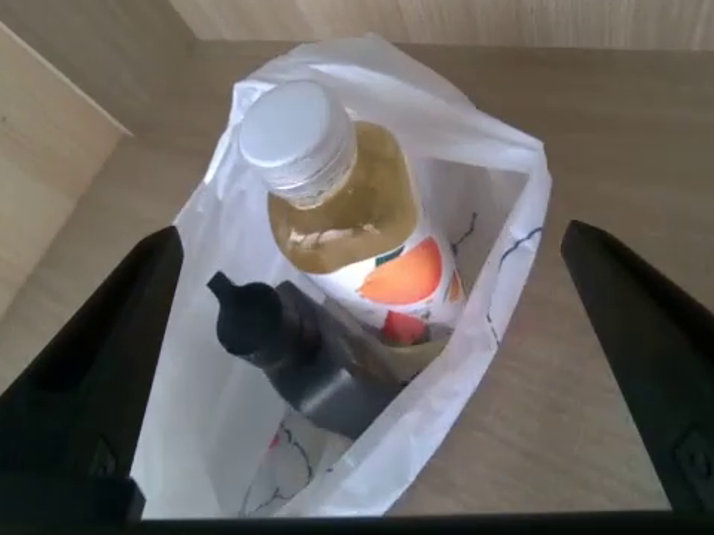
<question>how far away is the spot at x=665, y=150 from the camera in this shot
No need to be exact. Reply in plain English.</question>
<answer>The distance between the lens and the spot at x=665, y=150 is 12 in.</answer>
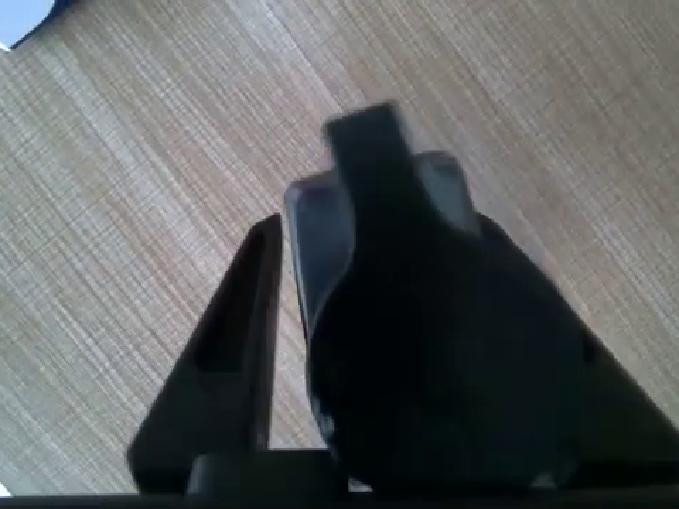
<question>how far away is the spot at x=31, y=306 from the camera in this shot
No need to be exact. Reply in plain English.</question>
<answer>The distance between the lens and the spot at x=31, y=306 is 7 in.</answer>
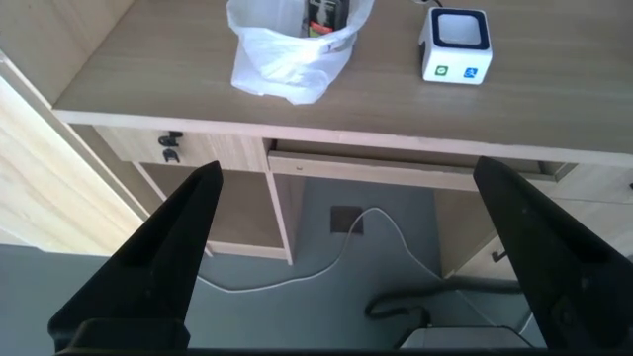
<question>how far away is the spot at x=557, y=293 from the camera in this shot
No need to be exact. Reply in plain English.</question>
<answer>The distance between the lens and the spot at x=557, y=293 is 3 in.</answer>
